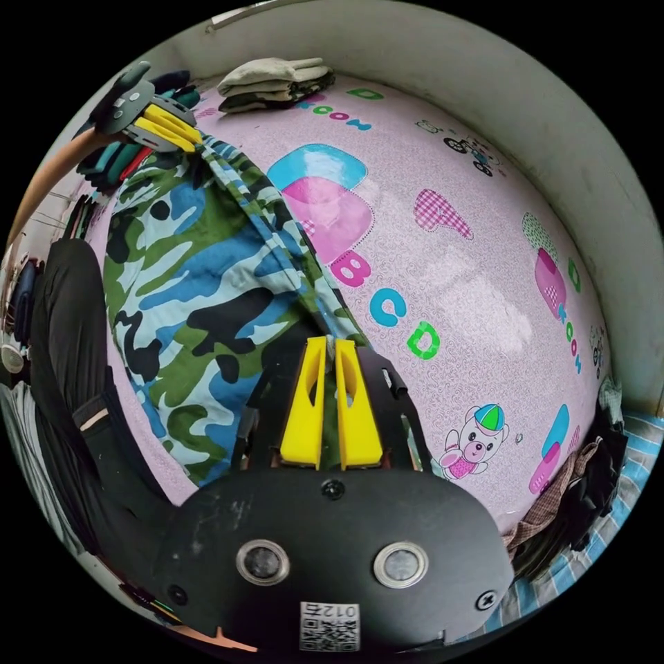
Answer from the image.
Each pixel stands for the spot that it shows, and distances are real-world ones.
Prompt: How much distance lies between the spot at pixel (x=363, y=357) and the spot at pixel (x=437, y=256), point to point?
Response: About 196 mm

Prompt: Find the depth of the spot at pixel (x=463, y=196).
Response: About 215 mm

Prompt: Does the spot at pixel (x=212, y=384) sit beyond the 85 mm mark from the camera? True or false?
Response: True

